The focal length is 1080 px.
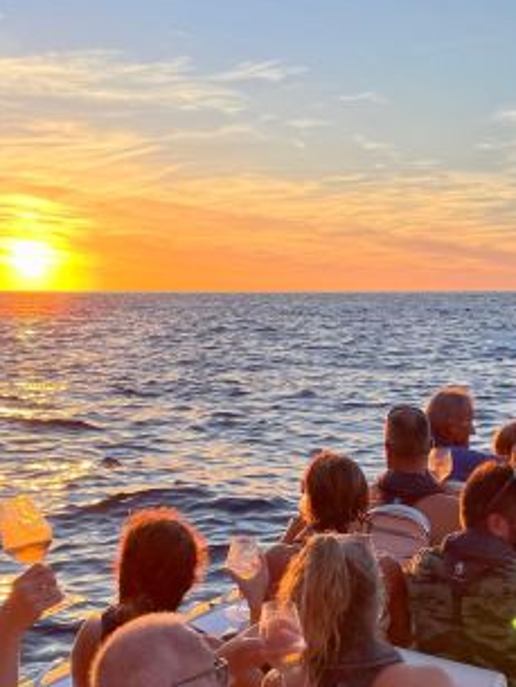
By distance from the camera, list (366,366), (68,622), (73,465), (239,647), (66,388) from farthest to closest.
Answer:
(366,366) → (66,388) → (73,465) → (68,622) → (239,647)

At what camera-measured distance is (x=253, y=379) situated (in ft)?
118

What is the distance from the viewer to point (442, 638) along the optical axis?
3111mm

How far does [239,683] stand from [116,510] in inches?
436

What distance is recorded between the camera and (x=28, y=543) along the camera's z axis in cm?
217

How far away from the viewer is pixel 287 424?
23135 millimetres

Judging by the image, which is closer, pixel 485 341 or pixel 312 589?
pixel 312 589

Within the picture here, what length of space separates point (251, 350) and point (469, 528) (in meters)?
49.4

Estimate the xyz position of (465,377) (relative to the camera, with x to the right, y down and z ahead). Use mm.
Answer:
(7056, 1173, 36492)

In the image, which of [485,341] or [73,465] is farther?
[485,341]

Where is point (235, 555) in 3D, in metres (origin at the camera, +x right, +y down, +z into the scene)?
(-0.06, 0.59, 2.95)

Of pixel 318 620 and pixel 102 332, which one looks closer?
pixel 318 620

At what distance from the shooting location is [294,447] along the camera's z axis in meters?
19.6

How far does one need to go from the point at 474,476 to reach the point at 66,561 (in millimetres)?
8748

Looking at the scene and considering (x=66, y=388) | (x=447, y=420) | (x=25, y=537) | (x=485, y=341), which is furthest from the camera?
(x=485, y=341)

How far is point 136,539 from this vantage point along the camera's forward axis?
2805mm

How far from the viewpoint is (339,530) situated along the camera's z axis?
350 centimetres

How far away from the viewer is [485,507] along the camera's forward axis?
10.0 ft

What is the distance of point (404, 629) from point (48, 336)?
70.4 m

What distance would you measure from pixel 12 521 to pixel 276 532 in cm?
1080

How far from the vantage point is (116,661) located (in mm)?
1686

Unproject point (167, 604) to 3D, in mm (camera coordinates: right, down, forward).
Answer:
(-238, 690, 2791)

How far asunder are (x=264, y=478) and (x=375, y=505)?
12.1 meters
